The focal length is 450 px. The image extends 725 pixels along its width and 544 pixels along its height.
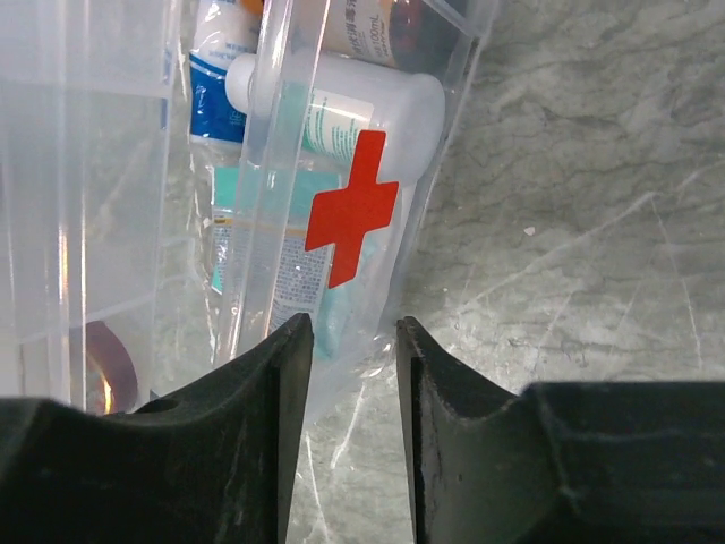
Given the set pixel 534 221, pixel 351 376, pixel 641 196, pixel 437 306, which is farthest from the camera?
pixel 351 376

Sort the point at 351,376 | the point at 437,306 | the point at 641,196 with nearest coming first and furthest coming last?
the point at 641,196 → the point at 437,306 → the point at 351,376

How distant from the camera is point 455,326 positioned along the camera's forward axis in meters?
0.214

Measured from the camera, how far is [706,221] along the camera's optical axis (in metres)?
0.158

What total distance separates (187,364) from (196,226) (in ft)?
0.348

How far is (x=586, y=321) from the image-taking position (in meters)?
0.184

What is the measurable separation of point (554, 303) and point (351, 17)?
0.461 feet

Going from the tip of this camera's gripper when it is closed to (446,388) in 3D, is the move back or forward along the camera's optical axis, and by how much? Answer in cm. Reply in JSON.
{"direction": "back", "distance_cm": 6.7}

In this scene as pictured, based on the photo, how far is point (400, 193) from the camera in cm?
19.5

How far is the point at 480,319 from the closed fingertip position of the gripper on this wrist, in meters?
0.079

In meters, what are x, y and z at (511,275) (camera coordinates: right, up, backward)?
(0.062, -0.003, -0.197)

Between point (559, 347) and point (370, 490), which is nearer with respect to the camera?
point (559, 347)

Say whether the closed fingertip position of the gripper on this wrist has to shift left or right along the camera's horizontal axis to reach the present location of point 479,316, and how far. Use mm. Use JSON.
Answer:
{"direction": "right", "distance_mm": 54}

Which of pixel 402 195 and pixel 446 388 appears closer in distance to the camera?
pixel 446 388

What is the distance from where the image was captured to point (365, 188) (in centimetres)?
17.8

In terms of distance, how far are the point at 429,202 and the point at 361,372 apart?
4.01 inches

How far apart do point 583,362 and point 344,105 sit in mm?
144

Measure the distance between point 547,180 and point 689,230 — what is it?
53 mm

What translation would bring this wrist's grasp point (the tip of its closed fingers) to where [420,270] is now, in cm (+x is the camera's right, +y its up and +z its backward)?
(2.7, 1.6, -6.9)

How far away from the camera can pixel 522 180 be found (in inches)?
7.37

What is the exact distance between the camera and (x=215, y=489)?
0.206ft

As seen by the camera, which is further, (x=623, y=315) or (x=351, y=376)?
(x=351, y=376)

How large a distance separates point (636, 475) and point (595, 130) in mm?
170

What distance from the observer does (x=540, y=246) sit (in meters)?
0.188

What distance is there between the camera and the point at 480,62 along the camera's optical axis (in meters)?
0.187

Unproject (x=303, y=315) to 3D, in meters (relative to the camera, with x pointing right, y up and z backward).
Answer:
(-0.022, -0.015, -0.143)

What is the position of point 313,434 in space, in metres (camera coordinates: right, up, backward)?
(-0.036, -0.103, -0.276)
